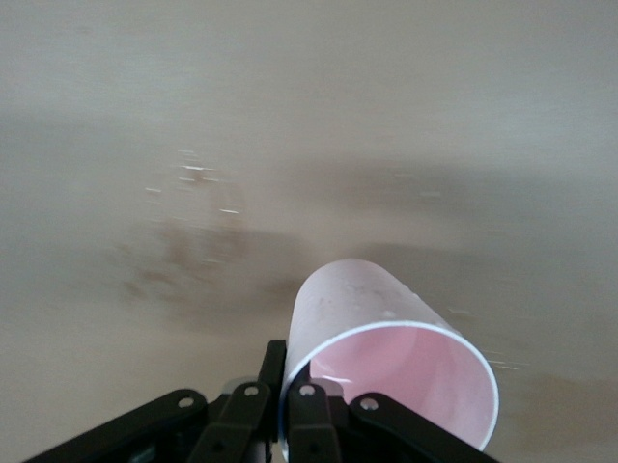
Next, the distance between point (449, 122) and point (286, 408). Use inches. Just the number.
8
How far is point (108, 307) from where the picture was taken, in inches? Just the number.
11
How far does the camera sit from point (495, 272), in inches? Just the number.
11
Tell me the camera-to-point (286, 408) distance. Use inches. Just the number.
5
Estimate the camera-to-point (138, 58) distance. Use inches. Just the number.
9
